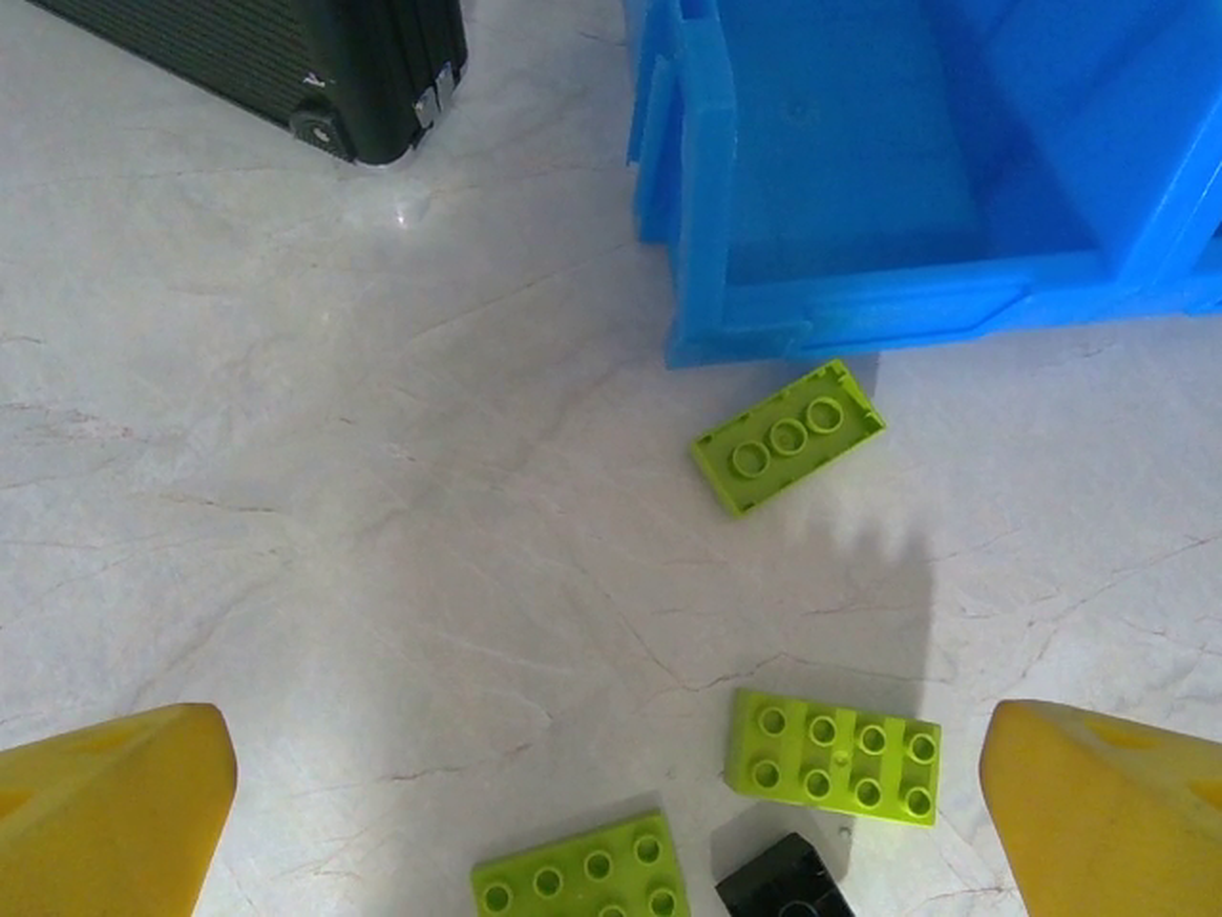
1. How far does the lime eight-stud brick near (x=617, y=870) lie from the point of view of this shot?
Looks like 231 mm.
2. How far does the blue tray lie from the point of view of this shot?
Looks like 301 mm.
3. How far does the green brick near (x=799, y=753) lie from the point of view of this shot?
Looks like 234 mm.
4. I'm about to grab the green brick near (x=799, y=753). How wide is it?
About 31 mm, judging by the image.
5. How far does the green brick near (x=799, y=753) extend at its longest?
Around 64 mm long.
